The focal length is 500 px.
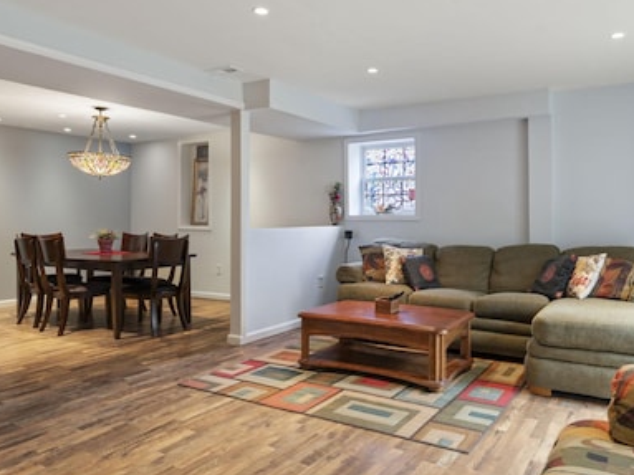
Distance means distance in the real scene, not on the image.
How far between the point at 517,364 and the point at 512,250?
3.87ft

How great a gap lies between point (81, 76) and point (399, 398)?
3.17 metres

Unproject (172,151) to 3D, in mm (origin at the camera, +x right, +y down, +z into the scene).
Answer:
(-2166, -1349, 8065)

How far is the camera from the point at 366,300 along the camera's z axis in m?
4.76

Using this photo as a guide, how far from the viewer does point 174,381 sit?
3848 mm

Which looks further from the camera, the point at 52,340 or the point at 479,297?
the point at 52,340

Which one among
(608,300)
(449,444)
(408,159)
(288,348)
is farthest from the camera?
(408,159)

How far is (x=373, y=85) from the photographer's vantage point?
4.63 m

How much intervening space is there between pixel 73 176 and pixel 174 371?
16.1ft

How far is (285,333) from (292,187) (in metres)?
2.22

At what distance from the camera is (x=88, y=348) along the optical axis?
4904 mm

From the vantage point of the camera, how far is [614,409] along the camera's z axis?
161 cm

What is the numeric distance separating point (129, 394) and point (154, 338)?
64.1 inches

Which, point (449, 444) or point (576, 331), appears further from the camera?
point (576, 331)

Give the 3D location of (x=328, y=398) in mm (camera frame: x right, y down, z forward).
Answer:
(98, 1047, 3349)

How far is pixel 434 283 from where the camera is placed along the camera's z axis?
4.87 m

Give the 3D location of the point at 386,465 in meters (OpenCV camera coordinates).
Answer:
(0.35, 1.10, 2.44)

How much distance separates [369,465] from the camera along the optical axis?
2.45 m

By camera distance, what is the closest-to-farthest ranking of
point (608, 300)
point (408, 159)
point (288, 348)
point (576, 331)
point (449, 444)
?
point (449, 444) → point (576, 331) → point (608, 300) → point (288, 348) → point (408, 159)

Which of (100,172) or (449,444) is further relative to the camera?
(100,172)

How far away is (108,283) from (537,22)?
500 cm

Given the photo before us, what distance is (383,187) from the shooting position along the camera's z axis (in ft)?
19.8

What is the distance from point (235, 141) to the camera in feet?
16.0
